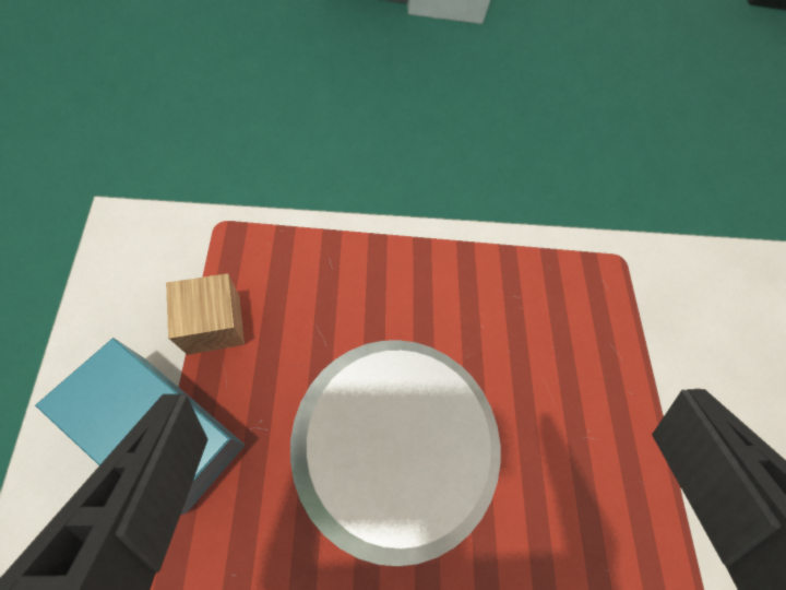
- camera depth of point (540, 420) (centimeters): 24.6
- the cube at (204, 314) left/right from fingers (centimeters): 10.3 to the left
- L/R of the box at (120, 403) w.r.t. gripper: left
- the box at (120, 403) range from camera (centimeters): 18.4
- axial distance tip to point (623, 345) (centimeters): 13.1
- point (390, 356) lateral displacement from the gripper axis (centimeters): 1.0 to the left
